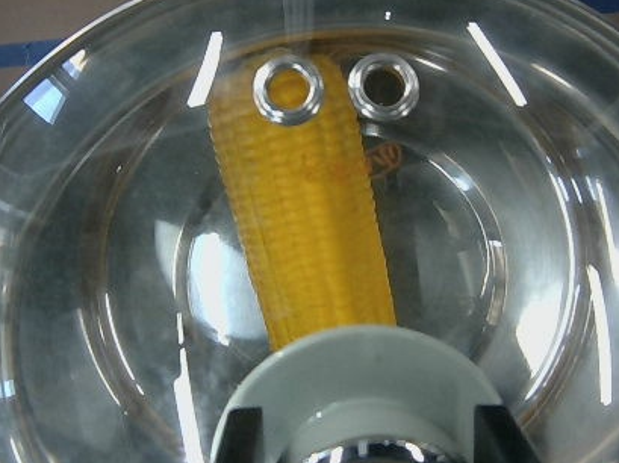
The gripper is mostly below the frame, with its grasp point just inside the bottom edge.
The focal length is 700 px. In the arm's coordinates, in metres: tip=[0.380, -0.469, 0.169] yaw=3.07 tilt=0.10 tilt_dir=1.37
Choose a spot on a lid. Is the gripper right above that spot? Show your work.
Lid: at (320, 133)
Going straight down, the gripper lands at: (368, 444)
Gap right in the image ≈ -0.010 m
Gap up in the image ≈ 0.062 m
Image right, in the arm's axes = (cos(yaw), sin(yaw)) = (cos(3.07), sin(3.07)) = (-0.997, 0.072)
Image up, in the arm's axes = (-sin(yaw), cos(yaw)) = (-0.072, -0.997)
Move = gap right × image right + gap up × image up = -0.010 × (-0.997, 0.072) + 0.062 × (-0.072, -0.997) = (0.006, -0.063) m
Target = tip + move = (0.380, -0.469) + (0.006, -0.063) = (0.386, -0.532) m
Length of the move = √(0.006² + (-0.063)²) = 0.063 m
Lined up (within 0.02 m)? 0.063 ≥ 0.02, so no
